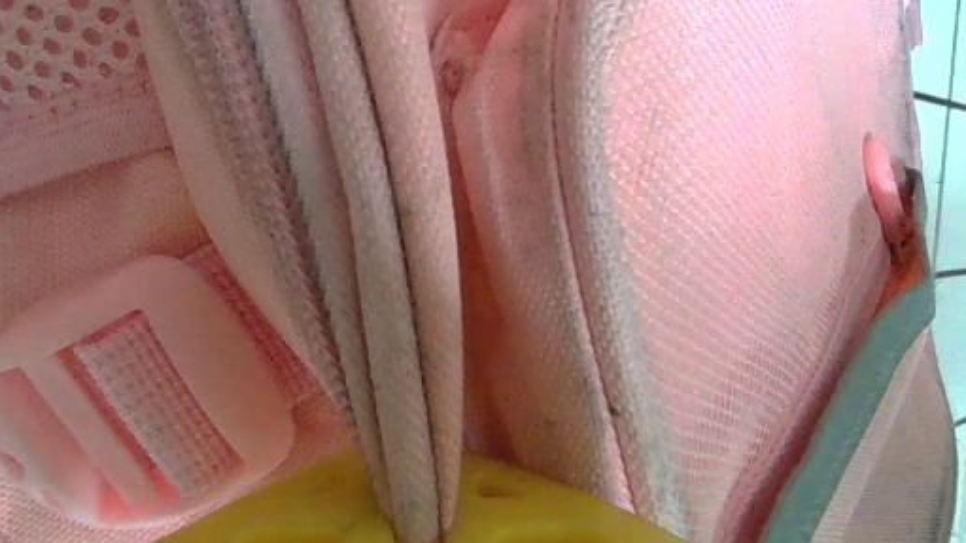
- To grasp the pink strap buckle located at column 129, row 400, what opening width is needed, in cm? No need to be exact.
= 4
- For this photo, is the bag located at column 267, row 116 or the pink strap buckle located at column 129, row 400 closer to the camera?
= bag
